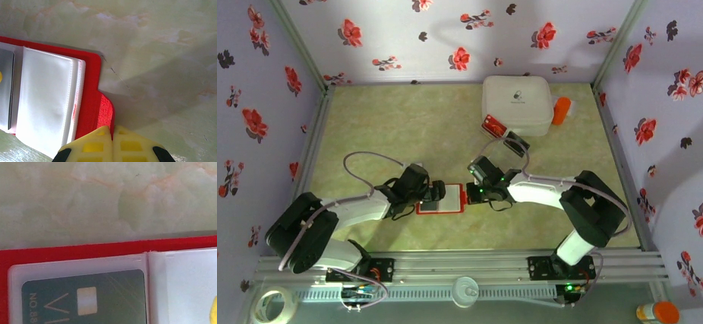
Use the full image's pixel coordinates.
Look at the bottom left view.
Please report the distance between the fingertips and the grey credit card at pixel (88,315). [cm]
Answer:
About 1.3 cm.
